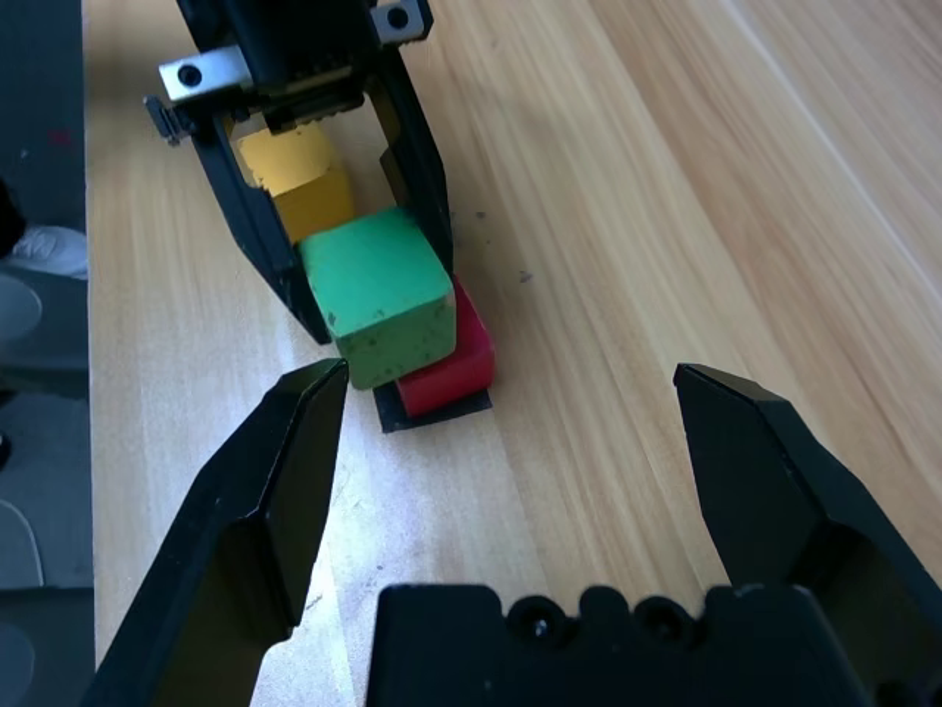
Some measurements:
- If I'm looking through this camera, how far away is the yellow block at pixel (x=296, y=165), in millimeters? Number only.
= 271
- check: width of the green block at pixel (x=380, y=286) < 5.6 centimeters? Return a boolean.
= True
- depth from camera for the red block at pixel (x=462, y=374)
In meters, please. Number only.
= 0.237
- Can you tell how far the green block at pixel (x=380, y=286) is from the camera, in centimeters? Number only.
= 19.0
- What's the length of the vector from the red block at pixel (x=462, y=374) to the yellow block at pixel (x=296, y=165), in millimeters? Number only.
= 129
